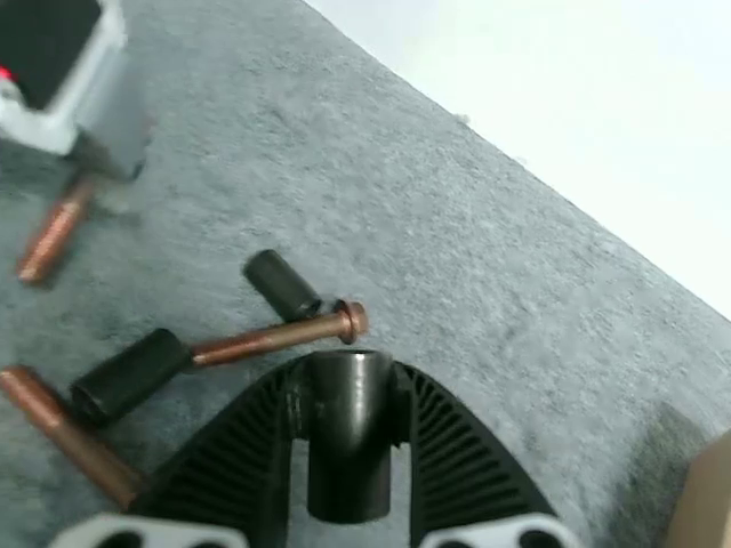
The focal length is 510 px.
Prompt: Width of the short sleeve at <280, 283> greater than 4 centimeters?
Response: no

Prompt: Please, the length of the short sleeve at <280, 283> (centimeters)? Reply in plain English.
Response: Tip to tip, the short sleeve at <280, 283> measures about 3.7 centimeters.

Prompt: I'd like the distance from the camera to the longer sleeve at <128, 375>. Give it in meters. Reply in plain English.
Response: The longer sleeve at <128, 375> has a depth from the camera of 0.167 meters.

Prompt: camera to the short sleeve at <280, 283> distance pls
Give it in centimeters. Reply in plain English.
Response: From where the picture was taken, the short sleeve at <280, 283> is about 22.0 centimeters away.

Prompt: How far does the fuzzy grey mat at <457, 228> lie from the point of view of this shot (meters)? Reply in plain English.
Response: From the lens, the fuzzy grey mat at <457, 228> is about 0.330 meters away.

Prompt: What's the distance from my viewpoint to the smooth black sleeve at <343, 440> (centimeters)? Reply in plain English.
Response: From where the picture was taken, the smooth black sleeve at <343, 440> is about 11.4 centimeters away.

